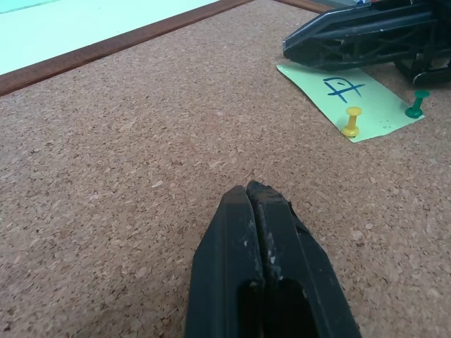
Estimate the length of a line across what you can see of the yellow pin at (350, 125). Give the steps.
Actual size ≈ 1.4 cm
Endpoints: (349, 136), (353, 107)
Size in pixels = √((353 - 349)² + (136 - 107)²) = 29 px
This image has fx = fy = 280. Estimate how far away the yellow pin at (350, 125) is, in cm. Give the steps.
Depth = focal length × actual size / size in pixels = 280 × 1.4 / 29 = 13.5 cm
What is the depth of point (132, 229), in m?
0.097
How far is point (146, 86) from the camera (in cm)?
15.8
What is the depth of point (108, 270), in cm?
8.7
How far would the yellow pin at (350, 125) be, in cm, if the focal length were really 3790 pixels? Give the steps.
Depth = focal length × actual size / size in pixels = 3790 × 1.4 / 29 = 183.0 cm
